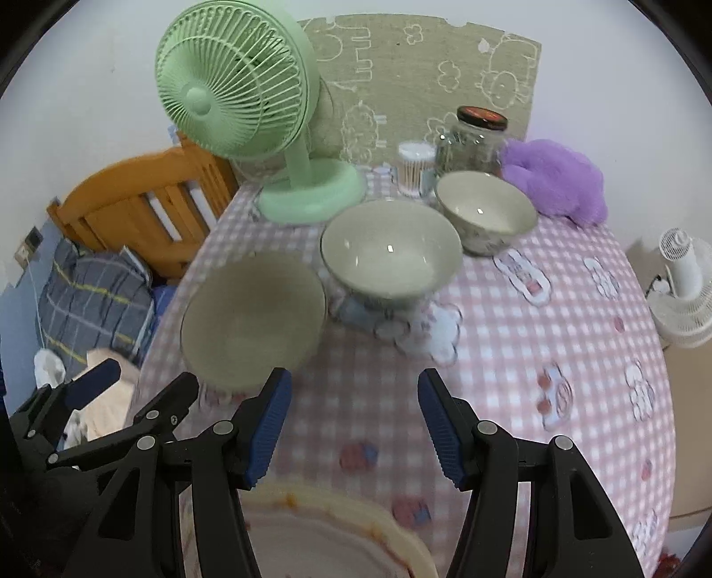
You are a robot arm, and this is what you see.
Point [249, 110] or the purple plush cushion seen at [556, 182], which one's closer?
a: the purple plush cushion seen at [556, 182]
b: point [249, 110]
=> b
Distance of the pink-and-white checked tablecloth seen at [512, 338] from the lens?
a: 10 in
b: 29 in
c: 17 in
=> a
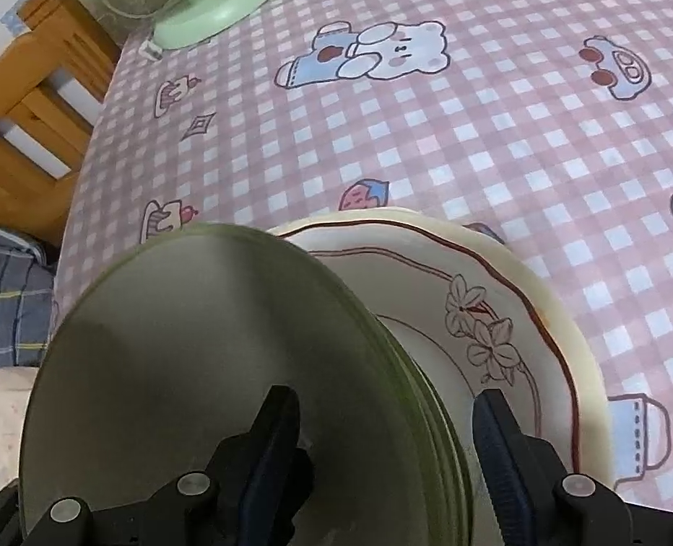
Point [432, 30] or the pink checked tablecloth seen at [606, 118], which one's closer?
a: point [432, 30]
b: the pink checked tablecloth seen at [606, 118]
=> b
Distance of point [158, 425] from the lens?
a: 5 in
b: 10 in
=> a
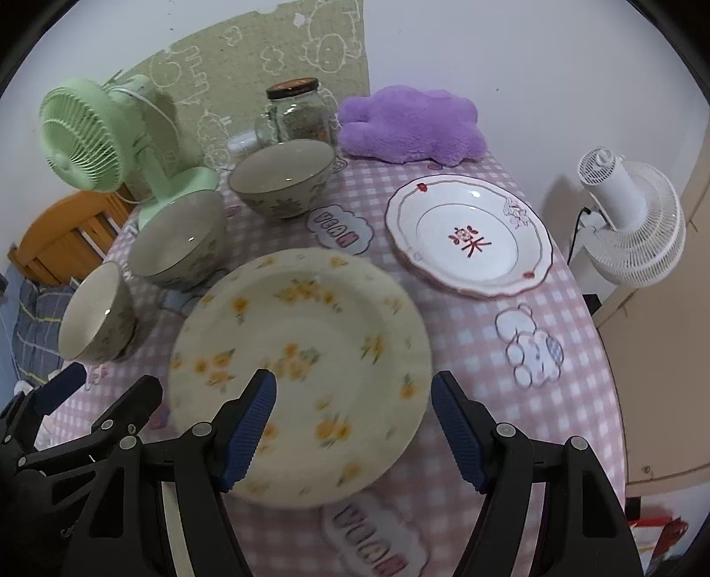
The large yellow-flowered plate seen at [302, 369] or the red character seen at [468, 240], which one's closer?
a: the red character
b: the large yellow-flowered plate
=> b
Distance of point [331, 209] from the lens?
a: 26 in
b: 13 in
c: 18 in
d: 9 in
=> b
